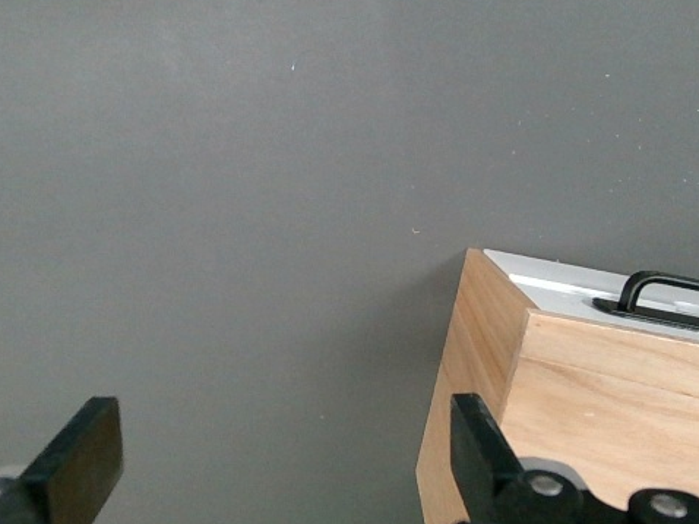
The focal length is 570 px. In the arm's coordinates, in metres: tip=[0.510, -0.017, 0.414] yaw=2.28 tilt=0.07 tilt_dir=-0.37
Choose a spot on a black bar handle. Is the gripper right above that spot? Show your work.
Black bar handle: pixel (642, 278)
Going straight down, the gripper lands at: (340, 228)
Gap right in the picture ≈ 0.226 m
Gap up in the picture ≈ -0.017 m
Picture right, in the arm's axes = (cos(yaw), sin(yaw)) = (cos(2.28), sin(2.28)) = (-0.651, 0.759)
Picture up, in the arm's axes = (-sin(yaw), cos(yaw)) = (-0.759, -0.651)
Move = gap right × picture right + gap up × picture up = 0.226 × (-0.651, 0.759) + (-0.017) × (-0.759, -0.651) = (-0.134, 0.183) m
New position = tip + move = (0.510, -0.017) + (-0.134, 0.183) = (0.376, 0.166) m
Length of the move = √((-0.134)² + 0.183²) = 0.227 m
Lined up (within 0.02 m)? 0.227 ≥ 0.02, so no
